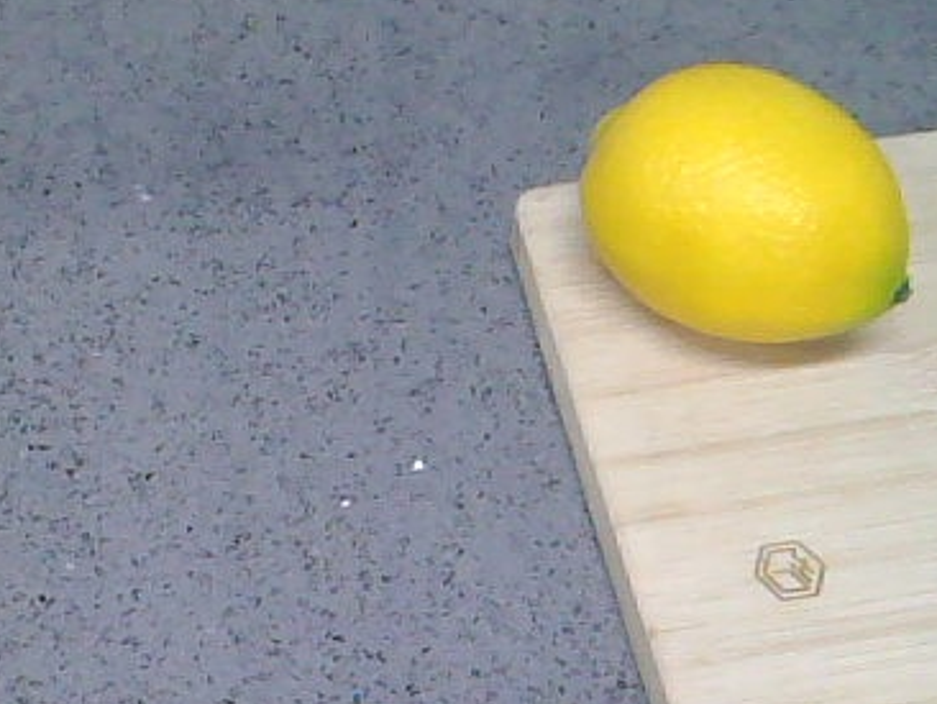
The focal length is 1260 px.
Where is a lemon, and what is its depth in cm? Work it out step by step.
Position in the image: (746, 206)
Endpoints: (582, 203), (904, 203)
Apparent size = 904 - 582 = 322 px
True size ≈ 7.8 cm
Depth = focal length * true size / apparent size = 1260 * 7.8 / 322 = 30.5 cm
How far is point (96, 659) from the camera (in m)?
0.335
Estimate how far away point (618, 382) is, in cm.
35.1
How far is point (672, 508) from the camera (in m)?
0.331
